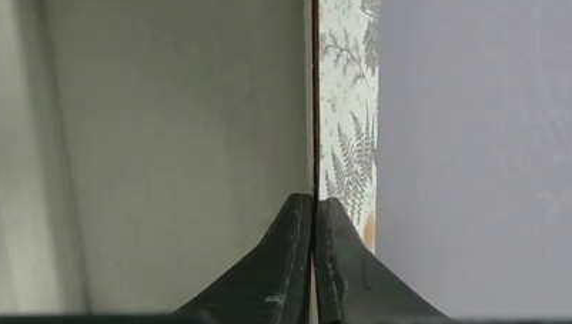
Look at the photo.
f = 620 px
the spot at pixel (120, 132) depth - 17.7 centimetres
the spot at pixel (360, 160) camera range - 48.9 centimetres
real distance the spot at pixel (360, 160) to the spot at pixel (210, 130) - 33.0 centimetres
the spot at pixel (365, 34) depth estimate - 47.3 centimetres
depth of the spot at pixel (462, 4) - 53.4 centimetres
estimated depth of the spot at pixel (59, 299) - 18.8 centimetres
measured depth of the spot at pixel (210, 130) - 16.9 centimetres
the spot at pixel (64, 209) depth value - 18.5 centimetres
